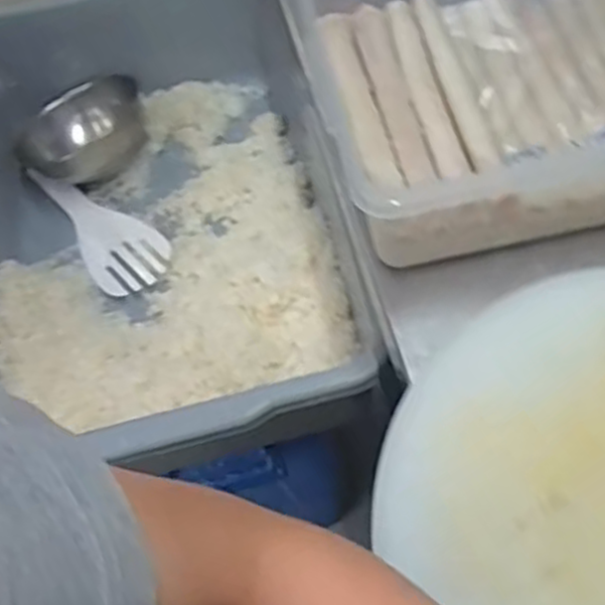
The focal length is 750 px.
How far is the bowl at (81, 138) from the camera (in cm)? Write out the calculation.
Endpoints: (17, 138), (147, 138)
Real span ≈ 16.4 cm
Apparent span = 147 - 17 = 130 px
Depth = focal length · real span / apparent span = 750 · 16.4 / 130 = 94.6 cm
